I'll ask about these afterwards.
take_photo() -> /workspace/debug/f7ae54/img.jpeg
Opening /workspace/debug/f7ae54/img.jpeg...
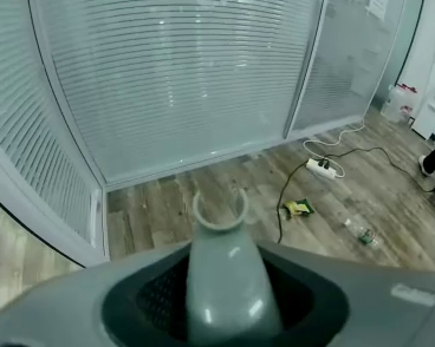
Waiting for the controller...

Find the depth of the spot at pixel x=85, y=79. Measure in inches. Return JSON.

{"answer_in": 22.8}

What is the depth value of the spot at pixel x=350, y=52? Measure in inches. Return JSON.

{"answer_in": 41.0}

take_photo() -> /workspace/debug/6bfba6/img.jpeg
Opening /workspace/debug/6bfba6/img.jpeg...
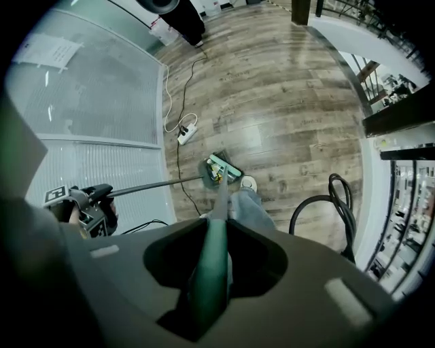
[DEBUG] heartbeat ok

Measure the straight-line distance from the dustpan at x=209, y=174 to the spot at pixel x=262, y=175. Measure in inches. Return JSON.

{"answer_in": 16.4}

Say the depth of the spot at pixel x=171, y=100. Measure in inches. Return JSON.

{"answer_in": 40.9}

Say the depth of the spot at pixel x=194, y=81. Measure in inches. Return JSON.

{"answer_in": 35.4}

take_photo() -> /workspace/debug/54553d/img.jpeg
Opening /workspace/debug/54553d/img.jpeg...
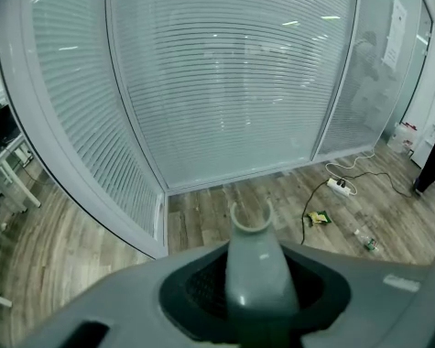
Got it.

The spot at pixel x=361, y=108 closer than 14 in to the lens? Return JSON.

{"answer": false}

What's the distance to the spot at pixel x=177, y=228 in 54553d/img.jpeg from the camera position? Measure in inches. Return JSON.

{"answer_in": 35.4}

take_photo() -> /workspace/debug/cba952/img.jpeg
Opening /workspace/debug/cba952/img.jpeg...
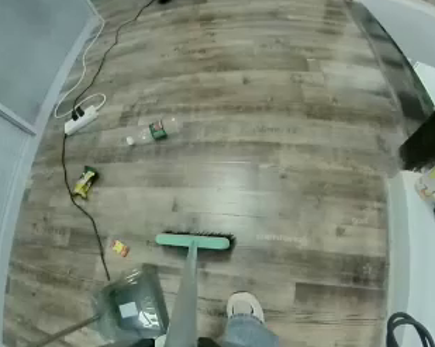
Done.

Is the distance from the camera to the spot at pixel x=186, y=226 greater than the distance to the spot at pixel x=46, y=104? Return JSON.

{"answer": false}

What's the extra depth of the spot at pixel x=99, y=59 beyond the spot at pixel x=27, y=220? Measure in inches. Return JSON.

{"answer_in": 19.9}

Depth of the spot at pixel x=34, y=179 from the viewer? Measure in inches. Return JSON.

{"answer_in": 40.9}

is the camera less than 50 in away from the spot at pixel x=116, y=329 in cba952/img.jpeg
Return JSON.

{"answer": true}

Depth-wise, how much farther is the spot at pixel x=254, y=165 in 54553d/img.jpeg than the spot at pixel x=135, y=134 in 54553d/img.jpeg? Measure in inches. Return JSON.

{"answer_in": 15.2}

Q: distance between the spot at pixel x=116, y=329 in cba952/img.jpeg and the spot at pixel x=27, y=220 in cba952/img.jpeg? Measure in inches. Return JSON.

{"answer_in": 33.3}

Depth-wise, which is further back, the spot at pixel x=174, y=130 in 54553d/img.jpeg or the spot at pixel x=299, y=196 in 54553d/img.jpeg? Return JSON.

{"answer": "spot at pixel x=299, y=196 in 54553d/img.jpeg"}

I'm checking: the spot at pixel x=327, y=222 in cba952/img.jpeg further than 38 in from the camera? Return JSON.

{"answer": false}

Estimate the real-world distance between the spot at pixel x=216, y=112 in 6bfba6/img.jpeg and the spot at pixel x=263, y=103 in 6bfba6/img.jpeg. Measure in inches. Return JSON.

{"answer_in": 15.6}

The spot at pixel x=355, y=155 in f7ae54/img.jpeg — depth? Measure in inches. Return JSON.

{"answer_in": 54.0}

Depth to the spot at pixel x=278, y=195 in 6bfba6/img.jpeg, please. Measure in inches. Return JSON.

{"answer_in": 27.2}

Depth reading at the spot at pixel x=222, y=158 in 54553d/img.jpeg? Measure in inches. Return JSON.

{"answer_in": 39.9}

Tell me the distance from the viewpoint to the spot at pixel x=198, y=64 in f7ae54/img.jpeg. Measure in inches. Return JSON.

{"answer_in": 29.2}

